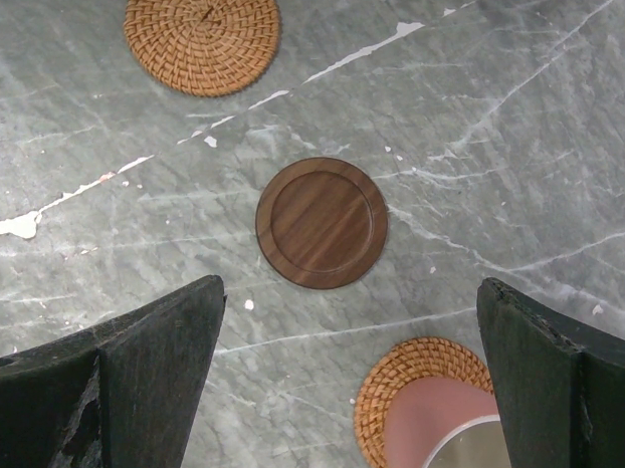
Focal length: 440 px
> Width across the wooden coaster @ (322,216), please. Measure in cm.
8.9
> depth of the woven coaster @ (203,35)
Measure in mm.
288
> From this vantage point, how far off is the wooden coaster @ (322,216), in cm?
29.8
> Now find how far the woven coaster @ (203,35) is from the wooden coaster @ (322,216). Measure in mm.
143
